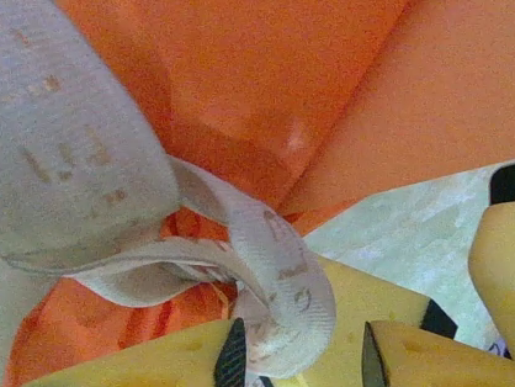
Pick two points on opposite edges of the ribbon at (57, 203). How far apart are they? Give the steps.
Physical span ~ 2.6 cm
Opposite edges: (5, 259), (141, 114)
Span in pixels = sqrt((141 - 5)**2 + (259 - 114)**2) = 199 px
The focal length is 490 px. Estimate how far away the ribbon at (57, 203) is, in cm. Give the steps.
Depth = focal length * physical span / span in pixels = 490 * 2.6 / 199 = 6.4 cm
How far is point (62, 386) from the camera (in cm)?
6.5
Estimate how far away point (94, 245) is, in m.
0.07
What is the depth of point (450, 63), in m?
0.08
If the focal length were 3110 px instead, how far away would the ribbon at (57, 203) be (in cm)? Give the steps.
Depth = focal length * physical span / span in pixels = 3110 * 2.6 / 199 = 40.6 cm
